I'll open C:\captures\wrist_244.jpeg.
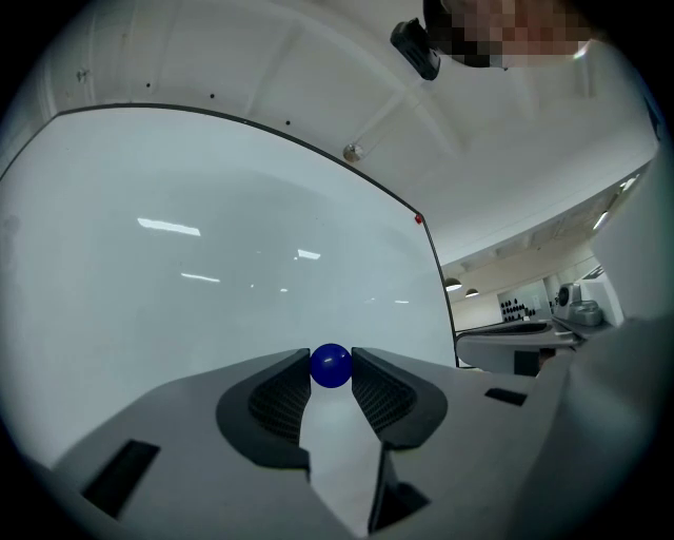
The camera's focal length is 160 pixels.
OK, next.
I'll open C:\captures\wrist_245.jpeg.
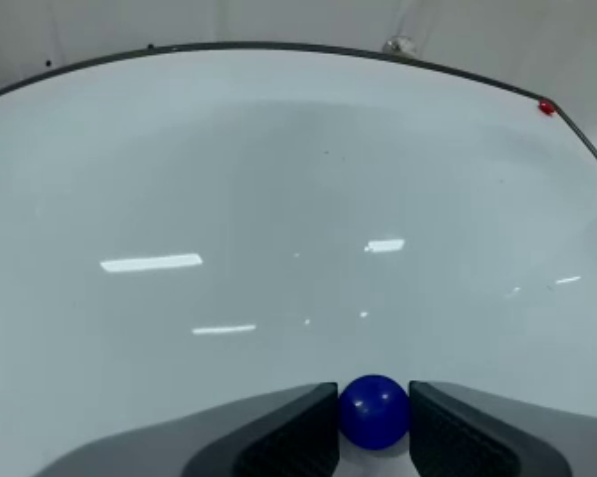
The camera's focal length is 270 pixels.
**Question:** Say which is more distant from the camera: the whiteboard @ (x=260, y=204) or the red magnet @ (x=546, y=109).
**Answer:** The red magnet.

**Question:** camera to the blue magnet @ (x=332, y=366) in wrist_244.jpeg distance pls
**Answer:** 9.6 centimeters.

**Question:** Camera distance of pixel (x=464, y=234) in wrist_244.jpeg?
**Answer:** 201.5 centimeters.

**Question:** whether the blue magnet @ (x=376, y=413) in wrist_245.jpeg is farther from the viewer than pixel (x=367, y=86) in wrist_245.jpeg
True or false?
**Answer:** False.

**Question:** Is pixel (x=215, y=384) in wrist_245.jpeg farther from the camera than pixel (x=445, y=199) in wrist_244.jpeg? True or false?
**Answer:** False.

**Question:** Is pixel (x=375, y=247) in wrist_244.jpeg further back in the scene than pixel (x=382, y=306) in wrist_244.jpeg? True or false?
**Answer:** True.

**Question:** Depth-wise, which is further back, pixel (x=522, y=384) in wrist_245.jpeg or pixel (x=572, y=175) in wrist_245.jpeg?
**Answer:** Pixel (x=572, y=175) in wrist_245.jpeg.

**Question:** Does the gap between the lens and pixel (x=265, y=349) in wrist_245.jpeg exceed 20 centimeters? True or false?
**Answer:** False.

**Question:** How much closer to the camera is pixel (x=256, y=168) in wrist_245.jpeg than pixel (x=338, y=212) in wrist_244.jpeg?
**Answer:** 7.7 centimeters.

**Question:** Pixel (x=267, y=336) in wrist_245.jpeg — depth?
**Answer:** 11.9 centimeters.

